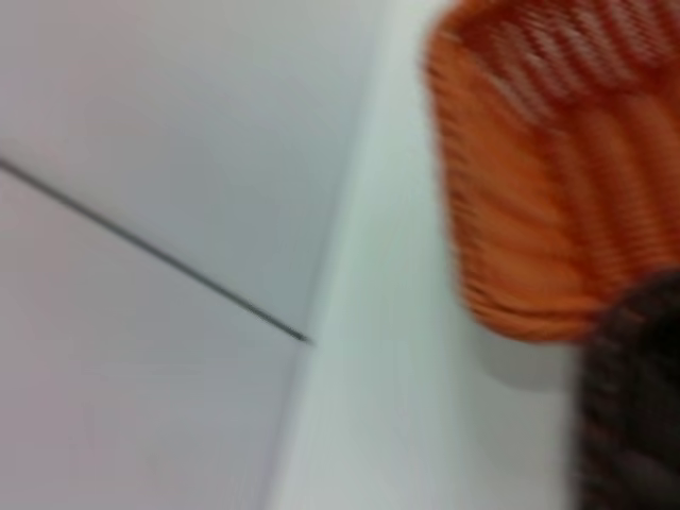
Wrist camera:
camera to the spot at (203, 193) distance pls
around 0.413 m
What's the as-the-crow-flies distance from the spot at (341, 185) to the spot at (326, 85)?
around 0.095 m
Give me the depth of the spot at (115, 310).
around 0.356 m
